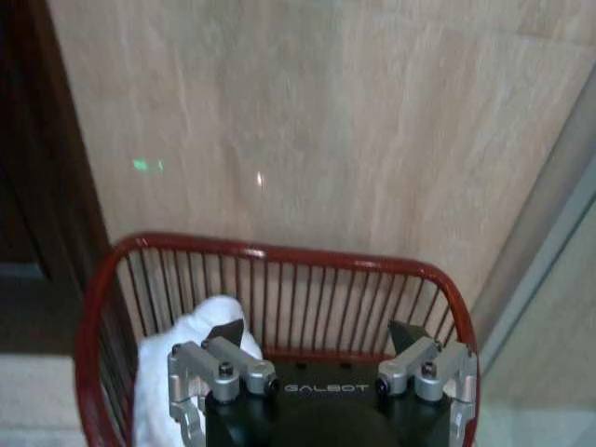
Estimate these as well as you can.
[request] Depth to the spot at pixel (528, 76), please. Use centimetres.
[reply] 35.0
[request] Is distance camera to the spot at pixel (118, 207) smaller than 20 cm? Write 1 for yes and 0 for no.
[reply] 0
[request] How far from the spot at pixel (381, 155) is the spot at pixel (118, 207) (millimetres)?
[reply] 352
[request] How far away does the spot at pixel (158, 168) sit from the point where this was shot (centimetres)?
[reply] 40.3
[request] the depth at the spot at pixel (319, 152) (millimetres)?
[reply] 399
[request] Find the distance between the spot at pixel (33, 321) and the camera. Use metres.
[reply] 0.688
